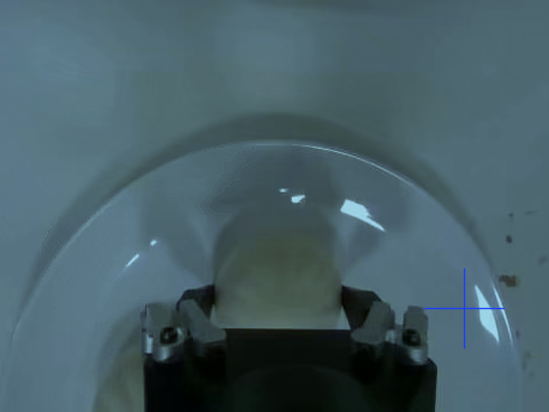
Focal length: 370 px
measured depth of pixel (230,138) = 24.1 cm
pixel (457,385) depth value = 25.6 cm
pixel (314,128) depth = 24.9 cm
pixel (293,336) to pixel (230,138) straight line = 13.5 cm
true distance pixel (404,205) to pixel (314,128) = 7.8 cm
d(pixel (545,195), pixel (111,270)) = 30.6 cm
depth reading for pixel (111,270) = 21.5 cm
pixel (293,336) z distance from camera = 15.9 cm
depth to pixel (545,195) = 27.5 cm
